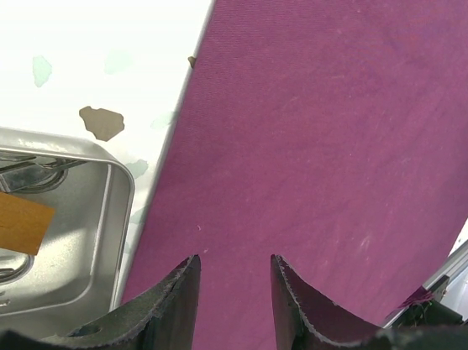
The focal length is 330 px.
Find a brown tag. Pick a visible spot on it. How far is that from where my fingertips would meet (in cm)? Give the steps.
Where the fingertips would meet: pixel (236, 258), depth: about 14.8 cm
Brown tag: pixel (14, 222), depth: about 13.2 cm
Forward = object depth - fingertip depth = 13.2 - 14.8 = -1.6 cm
Right of the fingertips: about -8.9 cm
Down from the fingertips: about -1.7 cm
Distance = sqrt(forward^2 + right^2 + down^2) = sqrt((-1.6)^2 + (-8.9)^2 + (-1.7)^2) = 9.2 cm
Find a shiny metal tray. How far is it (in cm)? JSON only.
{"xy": [65, 287], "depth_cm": 16.6}
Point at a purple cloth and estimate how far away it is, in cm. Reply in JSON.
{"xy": [320, 153], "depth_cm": 25.2}
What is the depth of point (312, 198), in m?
0.268
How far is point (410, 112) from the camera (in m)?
0.316
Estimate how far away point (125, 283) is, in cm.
18.6
